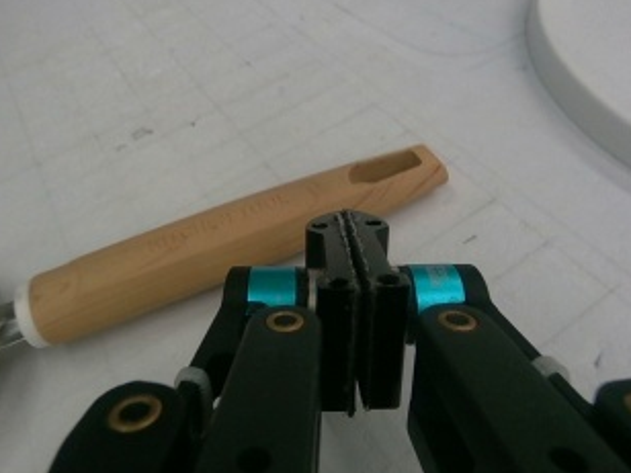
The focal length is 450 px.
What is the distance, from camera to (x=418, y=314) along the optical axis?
0.228 ft

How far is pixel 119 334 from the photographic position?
0.396 feet

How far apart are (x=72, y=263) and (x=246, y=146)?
0.238 feet

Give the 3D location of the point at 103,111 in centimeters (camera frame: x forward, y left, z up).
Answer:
(18.4, 9.0, 5.3)

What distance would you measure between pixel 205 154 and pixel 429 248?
0.086 m

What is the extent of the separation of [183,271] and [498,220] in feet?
0.294

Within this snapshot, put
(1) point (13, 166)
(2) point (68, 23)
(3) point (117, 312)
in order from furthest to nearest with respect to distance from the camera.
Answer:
(2) point (68, 23) > (1) point (13, 166) > (3) point (117, 312)

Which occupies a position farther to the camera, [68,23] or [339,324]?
[68,23]

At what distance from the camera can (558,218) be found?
0.129m

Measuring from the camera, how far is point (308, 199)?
0.400 ft

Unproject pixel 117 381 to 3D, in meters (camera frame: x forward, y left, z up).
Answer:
(0.113, 0.051, -0.038)

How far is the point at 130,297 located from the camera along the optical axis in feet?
0.366

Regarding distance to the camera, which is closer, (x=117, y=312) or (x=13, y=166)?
(x=117, y=312)

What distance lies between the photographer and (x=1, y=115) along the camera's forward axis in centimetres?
19.0

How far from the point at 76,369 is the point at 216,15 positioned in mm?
182

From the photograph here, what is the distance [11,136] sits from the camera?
180 millimetres

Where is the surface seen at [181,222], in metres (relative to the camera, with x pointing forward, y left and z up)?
(0.120, 0.037, 0.004)

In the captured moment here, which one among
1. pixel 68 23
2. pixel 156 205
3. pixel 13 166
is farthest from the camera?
pixel 68 23

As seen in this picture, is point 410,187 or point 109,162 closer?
point 410,187

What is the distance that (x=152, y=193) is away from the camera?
15.2 cm

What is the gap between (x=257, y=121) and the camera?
168 millimetres

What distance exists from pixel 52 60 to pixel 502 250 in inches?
8.75

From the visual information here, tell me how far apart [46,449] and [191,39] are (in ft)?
0.591
